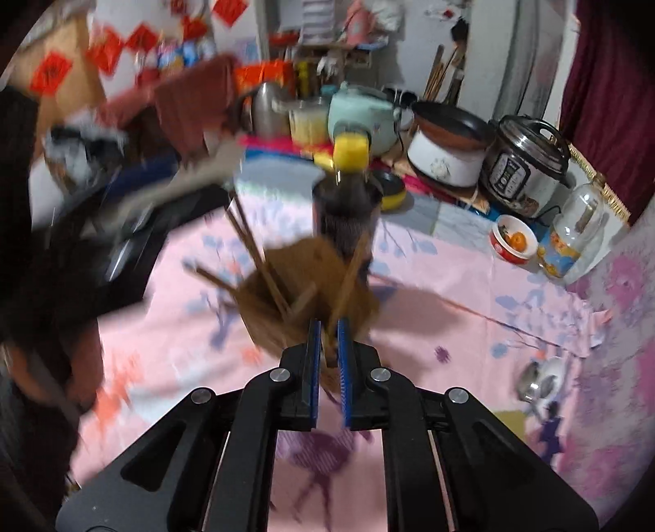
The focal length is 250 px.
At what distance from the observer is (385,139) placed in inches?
25.92

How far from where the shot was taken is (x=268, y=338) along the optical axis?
0.29 meters

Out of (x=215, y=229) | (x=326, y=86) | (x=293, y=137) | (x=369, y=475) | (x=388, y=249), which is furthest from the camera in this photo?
(x=326, y=86)

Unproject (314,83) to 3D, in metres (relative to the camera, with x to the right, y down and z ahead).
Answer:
(-0.109, -1.369, 1.587)

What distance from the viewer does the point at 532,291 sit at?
1.290 feet

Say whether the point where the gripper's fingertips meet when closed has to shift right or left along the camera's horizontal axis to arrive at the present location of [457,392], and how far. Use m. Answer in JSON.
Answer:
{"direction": "right", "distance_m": 0.039}

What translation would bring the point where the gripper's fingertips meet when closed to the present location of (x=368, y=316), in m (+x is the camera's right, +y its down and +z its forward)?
(0.039, 0.019, 0.119)

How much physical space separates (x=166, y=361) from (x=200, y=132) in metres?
1.73

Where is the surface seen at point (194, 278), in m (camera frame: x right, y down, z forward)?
(-0.253, 0.032, 0.427)

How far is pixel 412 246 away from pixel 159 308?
49.5cm

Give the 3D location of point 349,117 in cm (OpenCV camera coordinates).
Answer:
(5.9, -40.4, 62.1)

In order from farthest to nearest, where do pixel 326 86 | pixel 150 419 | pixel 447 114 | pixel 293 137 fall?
pixel 326 86 > pixel 293 137 > pixel 447 114 > pixel 150 419

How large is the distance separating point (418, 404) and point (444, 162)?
0.65 meters

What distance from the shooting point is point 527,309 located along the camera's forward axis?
0.38m

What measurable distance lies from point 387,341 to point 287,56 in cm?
223.8

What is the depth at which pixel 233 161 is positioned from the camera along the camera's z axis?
1.64 meters

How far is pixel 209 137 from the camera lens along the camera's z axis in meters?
1.60

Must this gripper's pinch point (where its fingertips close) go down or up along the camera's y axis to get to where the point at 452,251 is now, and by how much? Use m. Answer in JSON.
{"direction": "up", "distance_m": 0.058}

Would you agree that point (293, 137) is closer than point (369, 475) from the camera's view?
No

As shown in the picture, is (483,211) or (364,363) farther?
(483,211)

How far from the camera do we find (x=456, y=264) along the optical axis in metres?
0.45

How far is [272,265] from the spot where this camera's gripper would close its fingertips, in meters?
0.18

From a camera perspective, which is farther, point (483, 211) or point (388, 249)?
point (483, 211)

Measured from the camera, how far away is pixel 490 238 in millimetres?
483

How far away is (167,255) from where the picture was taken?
0.47 m

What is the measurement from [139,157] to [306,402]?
2420 mm

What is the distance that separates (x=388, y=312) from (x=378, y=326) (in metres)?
0.03
